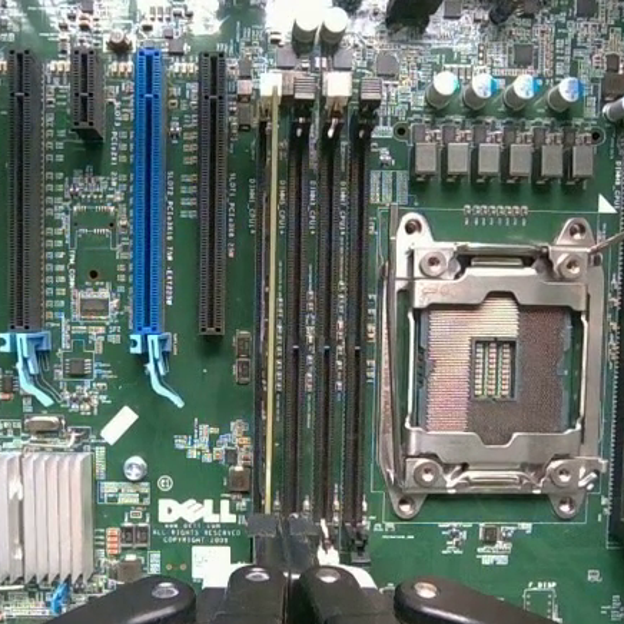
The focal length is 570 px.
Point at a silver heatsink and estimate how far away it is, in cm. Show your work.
Pixel: (22, 508)
Opposite edges: (20, 452), (22, 577)
Span in the image = √((22 − 20)² + (577 − 452)²) = 125 px
Physical span ≈ 4.2 cm
Depth = focal length × physical span / span in the image = 570 × 4.2 / 125 = 19.2 cm
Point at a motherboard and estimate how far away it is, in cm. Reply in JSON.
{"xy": [391, 368], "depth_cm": 18.9}
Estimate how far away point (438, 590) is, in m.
0.100
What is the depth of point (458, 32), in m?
0.190
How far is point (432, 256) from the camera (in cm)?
18.7
